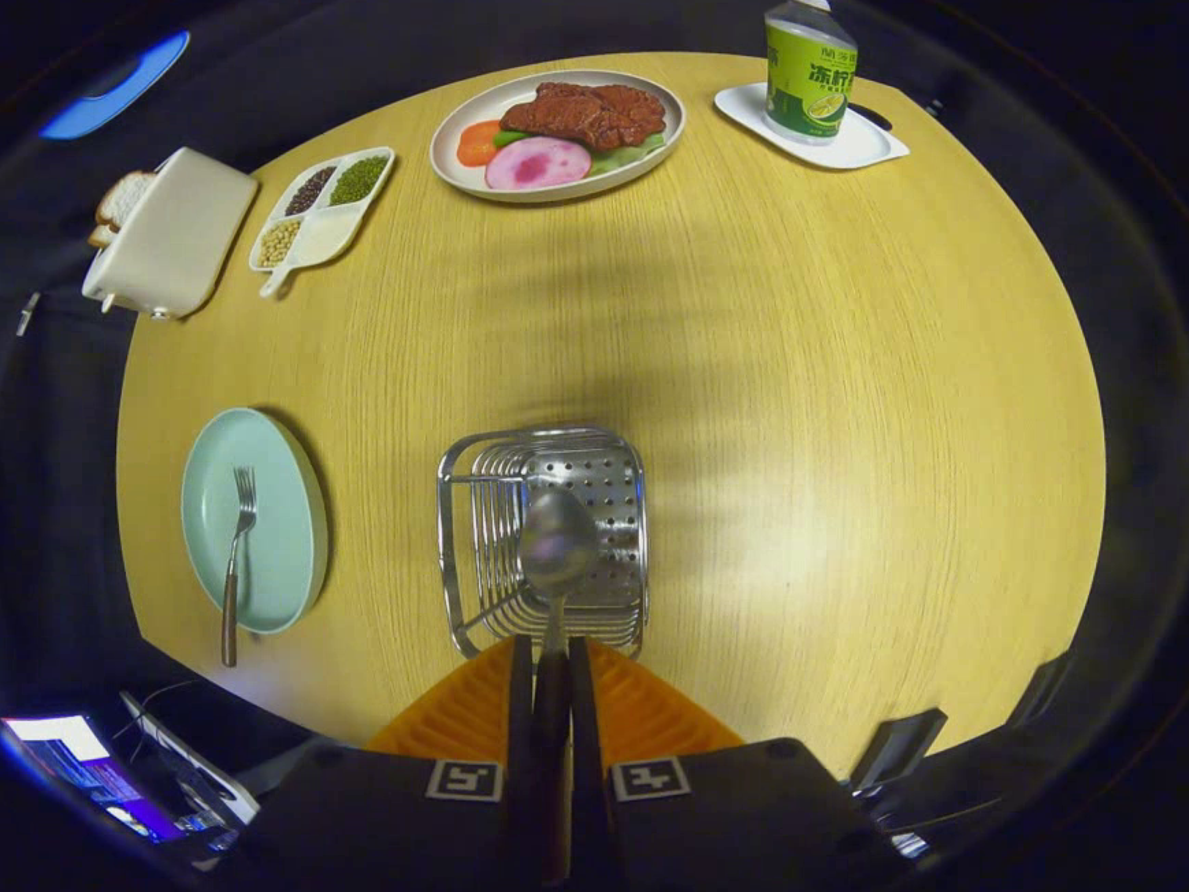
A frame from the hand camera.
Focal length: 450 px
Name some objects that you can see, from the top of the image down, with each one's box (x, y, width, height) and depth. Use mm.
- pink round slice: [486, 137, 105, 53]; 258 mm
- divided white tray: [249, 146, 146, 152]; 312 mm
- light green plate: [181, 408, 147, 225]; 316 mm

